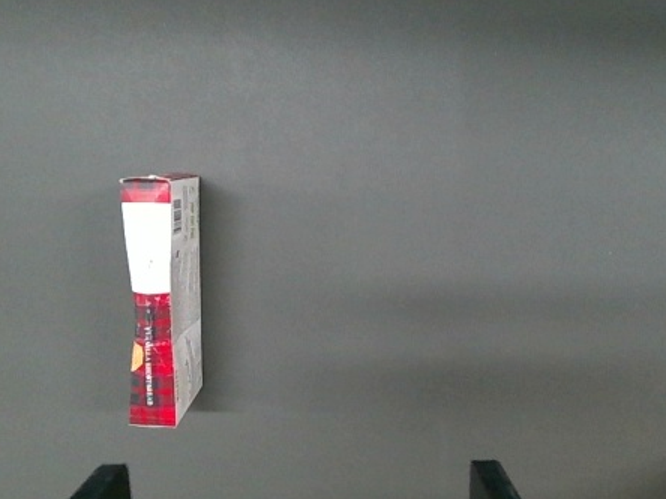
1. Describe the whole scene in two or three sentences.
A slim carton with red plaid, white and pale grey areas is on the left side of a plain grey surface. The rest of the surface is empty apart from soft shadows. Two black gripper fingertips poke in from the bottom of the view.
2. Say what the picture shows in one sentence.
A narrow red and white box with a plaid pattern sits on a plain grey surface, with two dark gripper tips at the bottom edge.
3. How much extra depth does point (15, 186) have over the red-and-grey carton at (161, 304) in millimetres? Format: JSON
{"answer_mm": 81}
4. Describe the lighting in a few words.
Dim and soft, with faint shadows
